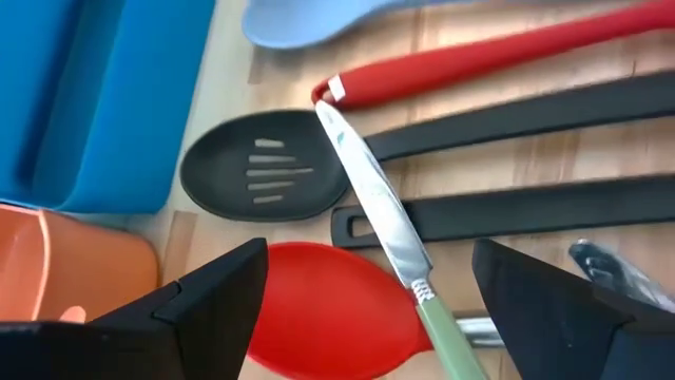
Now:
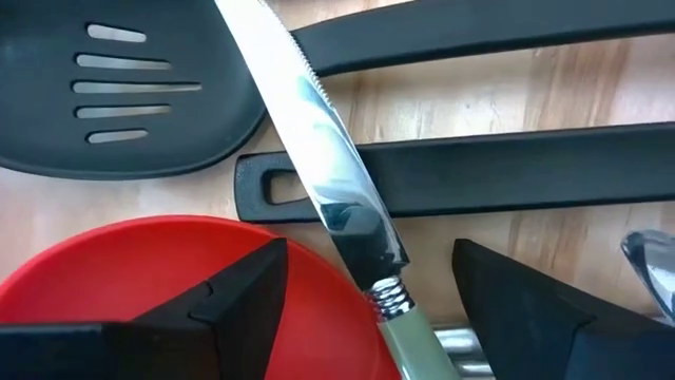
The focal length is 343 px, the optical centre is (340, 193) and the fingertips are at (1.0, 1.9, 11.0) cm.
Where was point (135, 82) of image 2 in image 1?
[278, 168]
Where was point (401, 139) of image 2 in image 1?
[431, 195]
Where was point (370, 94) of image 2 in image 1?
[413, 170]
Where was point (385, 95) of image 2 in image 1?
[422, 170]
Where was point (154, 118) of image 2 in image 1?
[287, 188]
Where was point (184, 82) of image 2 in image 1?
[303, 167]
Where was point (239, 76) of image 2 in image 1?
[334, 162]
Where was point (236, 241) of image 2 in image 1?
[331, 258]
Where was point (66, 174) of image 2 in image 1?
[239, 218]
